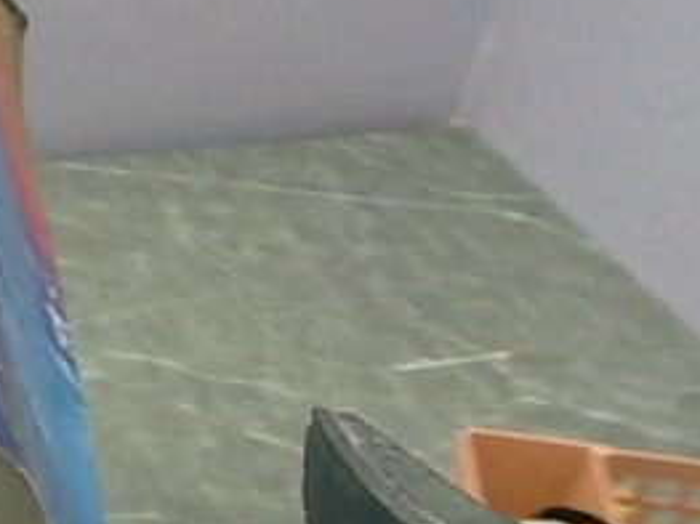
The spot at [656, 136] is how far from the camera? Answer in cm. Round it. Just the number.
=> 87
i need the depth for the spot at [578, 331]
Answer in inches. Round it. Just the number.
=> 32
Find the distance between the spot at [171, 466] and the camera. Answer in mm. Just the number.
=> 626
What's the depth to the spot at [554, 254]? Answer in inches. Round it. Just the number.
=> 35
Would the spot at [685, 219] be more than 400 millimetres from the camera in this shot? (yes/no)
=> Yes.
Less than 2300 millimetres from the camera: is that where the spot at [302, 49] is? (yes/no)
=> Yes.
